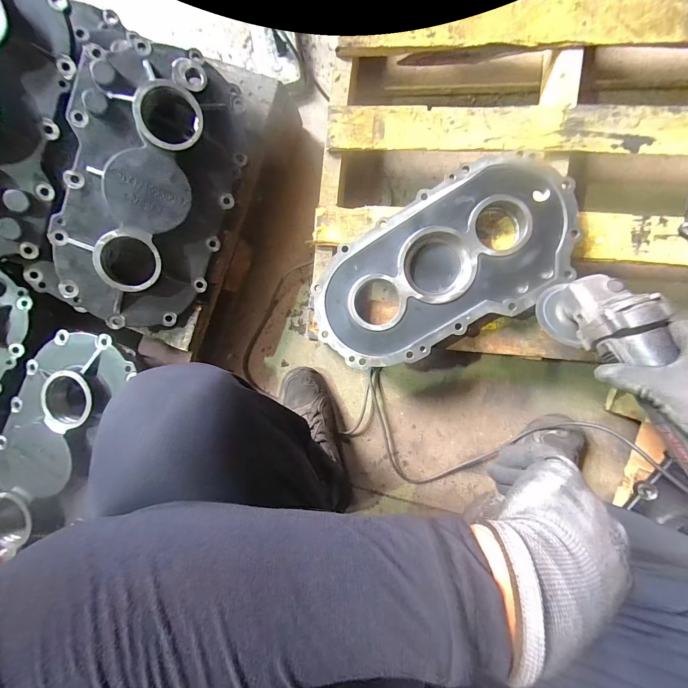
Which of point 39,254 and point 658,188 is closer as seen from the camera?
point 39,254

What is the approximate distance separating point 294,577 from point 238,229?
528 millimetres

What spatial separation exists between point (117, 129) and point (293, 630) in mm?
592

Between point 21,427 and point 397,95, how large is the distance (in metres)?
0.87

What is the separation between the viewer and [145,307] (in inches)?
19.70

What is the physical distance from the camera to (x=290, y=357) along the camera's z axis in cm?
66.6

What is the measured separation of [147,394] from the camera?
211mm

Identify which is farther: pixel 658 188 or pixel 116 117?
pixel 658 188

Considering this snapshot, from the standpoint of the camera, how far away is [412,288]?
0.49 meters

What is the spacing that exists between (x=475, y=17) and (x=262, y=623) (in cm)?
76.9

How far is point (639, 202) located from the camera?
1.933 feet

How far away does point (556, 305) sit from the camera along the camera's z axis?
16.88 inches

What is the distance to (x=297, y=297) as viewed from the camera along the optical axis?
66.0 cm

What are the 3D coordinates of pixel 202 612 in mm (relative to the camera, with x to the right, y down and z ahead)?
(-60, 113, 135)

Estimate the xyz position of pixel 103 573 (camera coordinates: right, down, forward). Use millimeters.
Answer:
(-105, 100, 140)

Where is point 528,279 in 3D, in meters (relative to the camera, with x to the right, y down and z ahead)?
(0.281, -0.098, 0.487)

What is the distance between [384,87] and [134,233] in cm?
52.2

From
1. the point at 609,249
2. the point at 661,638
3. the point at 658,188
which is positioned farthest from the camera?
the point at 658,188

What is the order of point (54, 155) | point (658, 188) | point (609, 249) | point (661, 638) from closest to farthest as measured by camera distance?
point (661, 638), point (54, 155), point (609, 249), point (658, 188)

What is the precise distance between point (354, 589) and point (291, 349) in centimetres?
54.1

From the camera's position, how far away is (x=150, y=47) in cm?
43.3

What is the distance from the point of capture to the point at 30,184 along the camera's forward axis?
42.1cm

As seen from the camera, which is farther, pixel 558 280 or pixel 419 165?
pixel 419 165
